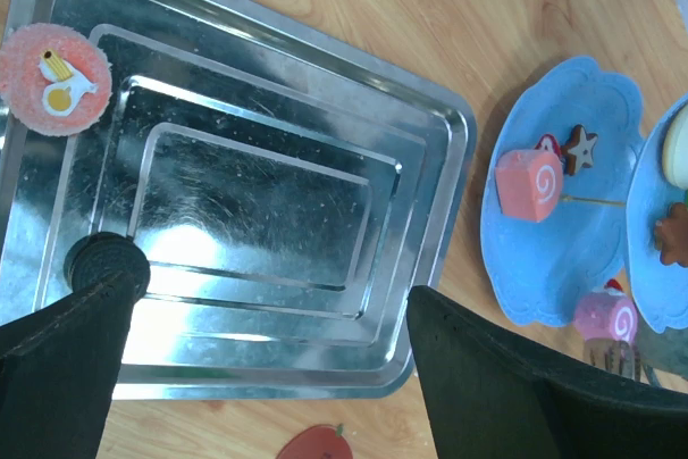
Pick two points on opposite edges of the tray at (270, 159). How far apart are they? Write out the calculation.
Physical span ~ 26.0 cm
Opposite edges: (156, 398), (259, 7)
Span in pixels = sqrt((259 - 156)**2 + (398 - 7)**2) = 404 px
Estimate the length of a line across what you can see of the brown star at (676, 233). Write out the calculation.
Physical span ~ 4.7 cm
Opposite edges: (673, 262), (680, 203)
Span in pixels = sqrt((680 - 673)**2 + (262 - 203)**2) = 59 px
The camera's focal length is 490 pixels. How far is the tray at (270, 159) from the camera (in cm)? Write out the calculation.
Distance from the camera = focal length * physical span / span in pixels = 490 * 26.0 / 404 = 31.5 cm
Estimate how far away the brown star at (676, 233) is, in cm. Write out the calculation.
Distance from the camera = focal length * physical span / span in pixels = 490 * 4.7 / 59 = 39.0 cm
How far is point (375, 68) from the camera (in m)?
0.354
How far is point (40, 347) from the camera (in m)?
0.090
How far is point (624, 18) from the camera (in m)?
0.492
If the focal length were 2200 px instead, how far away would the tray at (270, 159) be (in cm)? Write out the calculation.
Distance from the camera = focal length * physical span / span in pixels = 2200 * 26.0 / 404 = 141.6 cm
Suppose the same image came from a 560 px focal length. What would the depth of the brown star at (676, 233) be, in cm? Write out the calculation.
Distance from the camera = focal length * physical span / span in pixels = 560 * 4.7 / 59 = 44.6 cm
